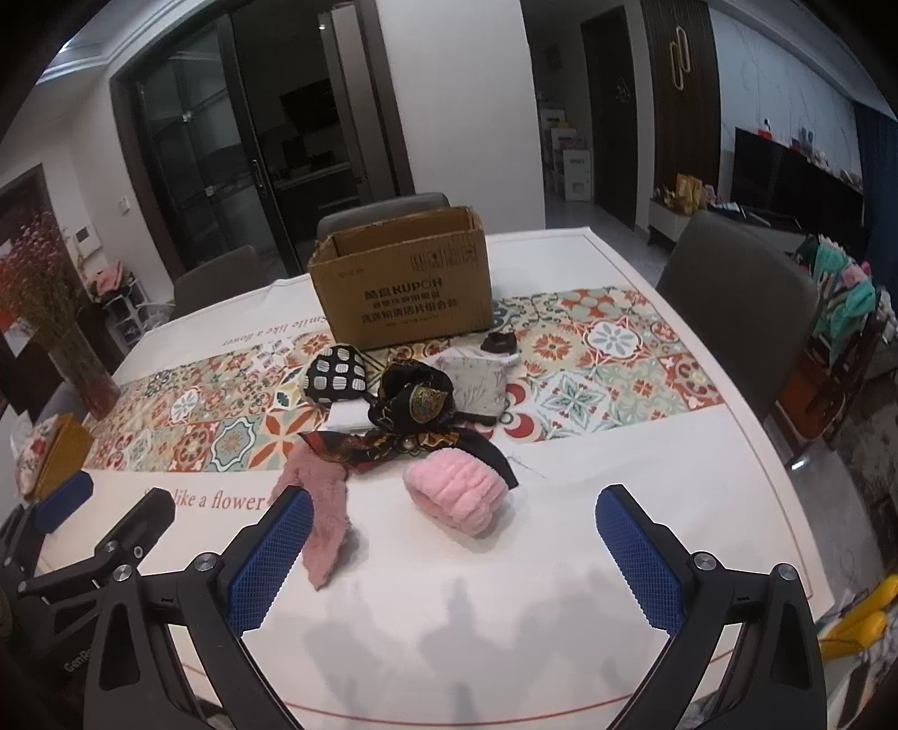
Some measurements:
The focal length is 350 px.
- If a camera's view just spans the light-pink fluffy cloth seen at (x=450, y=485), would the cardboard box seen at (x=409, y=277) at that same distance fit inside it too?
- No
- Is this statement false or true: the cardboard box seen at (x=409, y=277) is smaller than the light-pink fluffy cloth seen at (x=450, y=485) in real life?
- False
